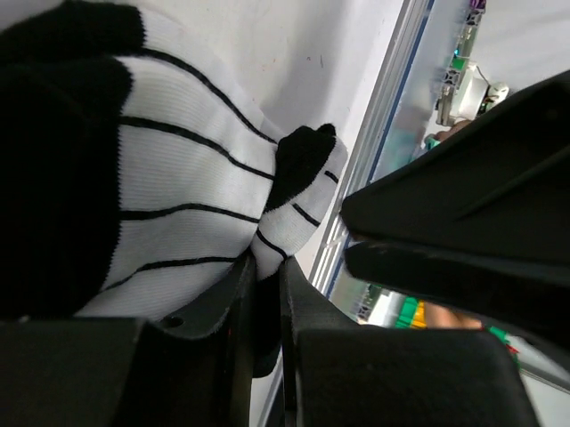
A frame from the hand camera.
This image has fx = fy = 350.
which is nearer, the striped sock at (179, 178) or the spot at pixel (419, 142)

The striped sock at (179, 178).

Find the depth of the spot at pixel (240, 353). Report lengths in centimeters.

7.7 centimeters.

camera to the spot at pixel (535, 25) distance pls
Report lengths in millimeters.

1348 millimeters.

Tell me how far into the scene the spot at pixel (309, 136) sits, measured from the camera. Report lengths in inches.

5.1 inches.

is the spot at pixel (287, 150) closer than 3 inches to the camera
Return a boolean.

False

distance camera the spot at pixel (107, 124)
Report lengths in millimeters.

60 millimeters.

